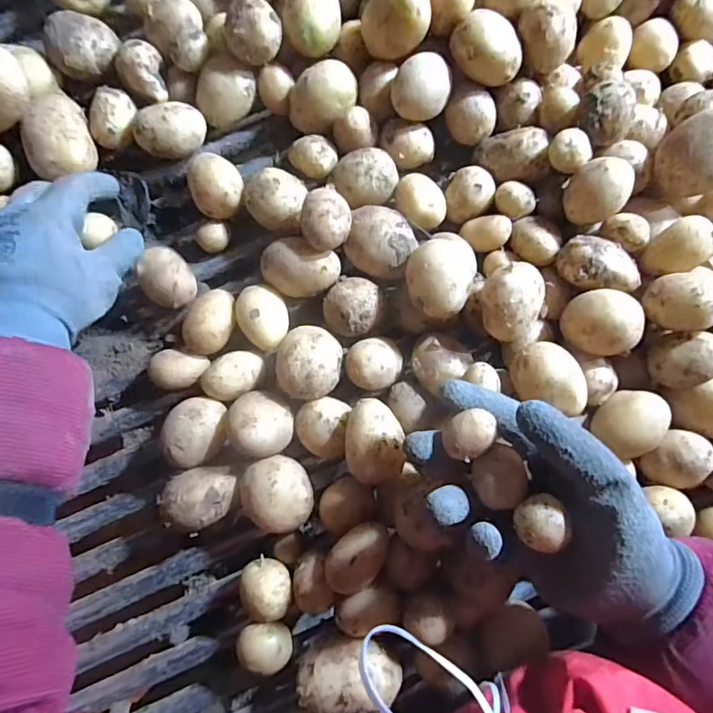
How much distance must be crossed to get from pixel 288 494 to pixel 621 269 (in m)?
0.282

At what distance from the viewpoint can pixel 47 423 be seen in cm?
29.1

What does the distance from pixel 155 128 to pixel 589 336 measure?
36.1cm

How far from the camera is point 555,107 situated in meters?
0.374

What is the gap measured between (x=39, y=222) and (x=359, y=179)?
22.3 centimetres

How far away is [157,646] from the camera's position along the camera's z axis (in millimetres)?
383

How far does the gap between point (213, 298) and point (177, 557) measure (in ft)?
0.663

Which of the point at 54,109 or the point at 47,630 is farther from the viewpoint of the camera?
the point at 54,109

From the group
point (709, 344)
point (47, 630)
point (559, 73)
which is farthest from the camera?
point (559, 73)

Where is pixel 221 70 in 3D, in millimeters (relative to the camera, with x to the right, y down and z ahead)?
(-108, -232, 405)

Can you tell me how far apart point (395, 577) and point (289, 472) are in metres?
0.104

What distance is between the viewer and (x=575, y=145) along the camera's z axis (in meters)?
0.352

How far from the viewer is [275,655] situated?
33.9 centimetres

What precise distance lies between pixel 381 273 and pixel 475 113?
0.147m

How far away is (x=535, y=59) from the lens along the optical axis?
37.3cm

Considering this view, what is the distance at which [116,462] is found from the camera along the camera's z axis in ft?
1.294

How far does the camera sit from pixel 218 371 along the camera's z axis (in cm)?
36.1

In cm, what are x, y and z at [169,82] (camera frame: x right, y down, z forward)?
(-15.3, -22.6, 41.2)

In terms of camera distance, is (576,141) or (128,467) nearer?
(576,141)

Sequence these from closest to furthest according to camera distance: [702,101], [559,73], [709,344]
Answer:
1. [709,344]
2. [702,101]
3. [559,73]

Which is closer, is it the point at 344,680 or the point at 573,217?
the point at 344,680

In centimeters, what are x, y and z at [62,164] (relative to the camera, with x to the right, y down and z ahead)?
(-23.1, -15.2, 39.9)

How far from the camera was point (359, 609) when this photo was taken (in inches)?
13.24
